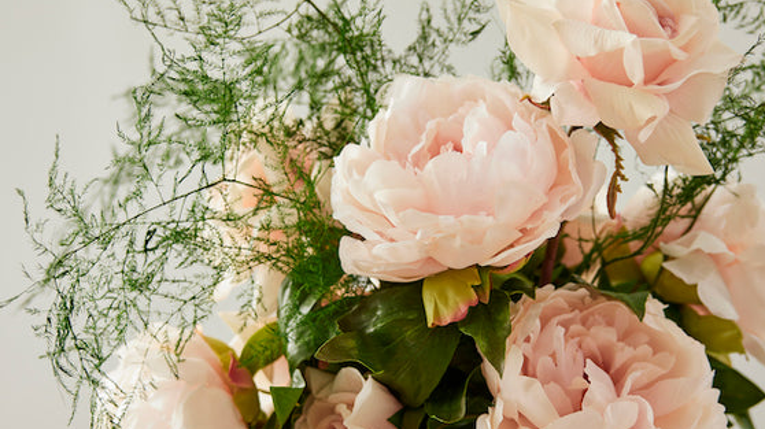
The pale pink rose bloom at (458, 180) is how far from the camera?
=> Roughly 0.658 m
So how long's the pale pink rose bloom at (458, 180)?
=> Roughly 0.119 m
